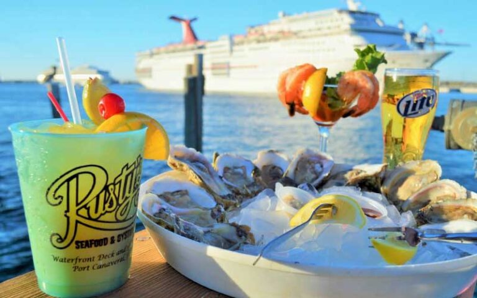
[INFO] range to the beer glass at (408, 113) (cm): 79.9
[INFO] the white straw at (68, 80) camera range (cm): 51.6
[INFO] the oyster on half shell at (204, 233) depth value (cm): 51.6
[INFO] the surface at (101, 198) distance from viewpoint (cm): 47.7
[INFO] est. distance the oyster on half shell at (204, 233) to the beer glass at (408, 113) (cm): 38.9
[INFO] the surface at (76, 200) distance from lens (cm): 47.1
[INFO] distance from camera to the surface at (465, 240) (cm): 50.3
